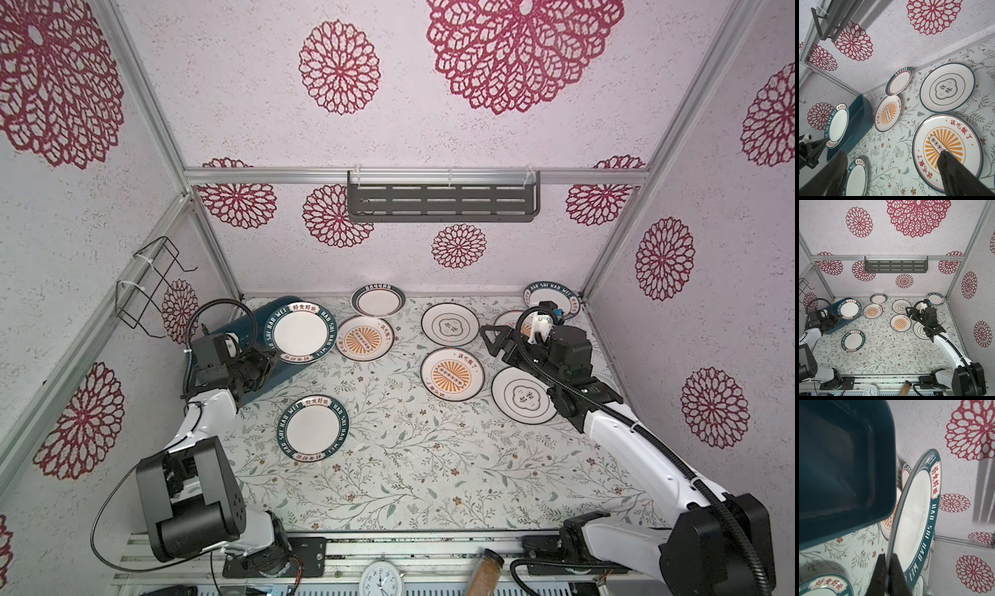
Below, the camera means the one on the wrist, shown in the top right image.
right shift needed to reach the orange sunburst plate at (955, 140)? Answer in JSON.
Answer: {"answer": true}
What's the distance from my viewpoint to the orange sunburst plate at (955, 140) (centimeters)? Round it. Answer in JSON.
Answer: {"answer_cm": 29}
